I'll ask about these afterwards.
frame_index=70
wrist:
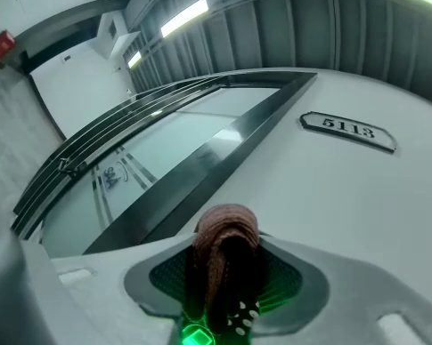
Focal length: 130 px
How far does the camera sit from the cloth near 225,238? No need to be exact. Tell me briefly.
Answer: Estimated at 84 mm.
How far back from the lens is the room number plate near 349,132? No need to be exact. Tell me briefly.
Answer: 231 mm from the camera.
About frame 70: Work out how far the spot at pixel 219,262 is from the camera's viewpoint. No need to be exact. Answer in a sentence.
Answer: That's 89 mm.
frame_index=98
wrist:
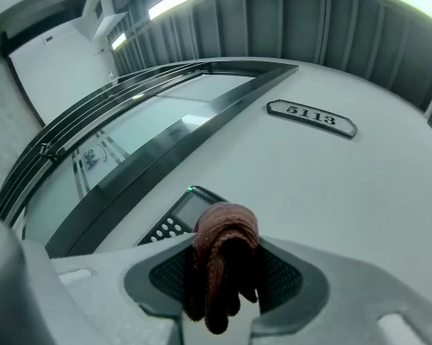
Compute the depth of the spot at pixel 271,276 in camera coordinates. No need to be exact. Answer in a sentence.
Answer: It's roughly 78 mm from the lens.
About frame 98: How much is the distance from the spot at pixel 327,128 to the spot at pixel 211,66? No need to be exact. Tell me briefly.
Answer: roughly 1333 mm
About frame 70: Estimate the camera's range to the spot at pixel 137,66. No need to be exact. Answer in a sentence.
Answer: The spot at pixel 137,66 sits about 3459 mm away.
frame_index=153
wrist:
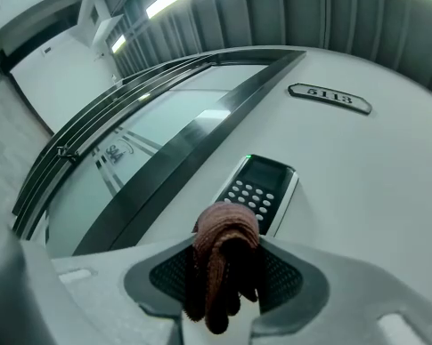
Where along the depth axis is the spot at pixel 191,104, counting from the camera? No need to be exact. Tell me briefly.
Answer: 575 mm, roughly.
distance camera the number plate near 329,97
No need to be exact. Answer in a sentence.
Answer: The depth is 285 mm.
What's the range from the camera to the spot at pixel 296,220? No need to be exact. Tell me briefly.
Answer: 151 mm, roughly.
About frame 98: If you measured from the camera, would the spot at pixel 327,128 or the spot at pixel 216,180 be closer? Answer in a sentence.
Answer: The spot at pixel 216,180 is in front.
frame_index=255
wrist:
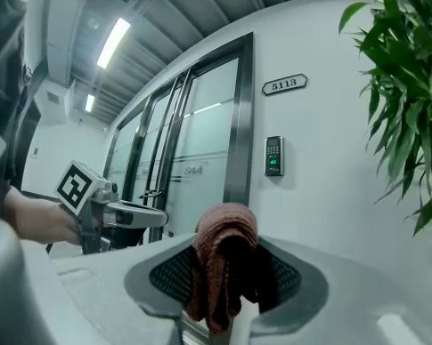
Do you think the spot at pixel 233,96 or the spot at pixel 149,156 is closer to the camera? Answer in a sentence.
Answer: The spot at pixel 233,96 is in front.
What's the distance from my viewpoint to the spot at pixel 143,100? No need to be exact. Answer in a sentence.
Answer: It's 2318 mm away.
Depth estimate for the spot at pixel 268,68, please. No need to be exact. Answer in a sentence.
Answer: I'd estimate 725 mm.
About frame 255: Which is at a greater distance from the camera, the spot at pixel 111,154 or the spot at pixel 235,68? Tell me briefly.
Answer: Looks like the spot at pixel 111,154.
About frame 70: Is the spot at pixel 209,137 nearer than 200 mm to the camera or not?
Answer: no
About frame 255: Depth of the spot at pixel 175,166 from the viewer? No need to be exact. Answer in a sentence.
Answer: Its depth is about 1152 mm.
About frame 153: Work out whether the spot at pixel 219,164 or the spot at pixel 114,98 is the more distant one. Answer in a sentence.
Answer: That would be the spot at pixel 114,98.
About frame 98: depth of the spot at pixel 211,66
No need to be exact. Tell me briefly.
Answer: About 1138 mm from the camera.
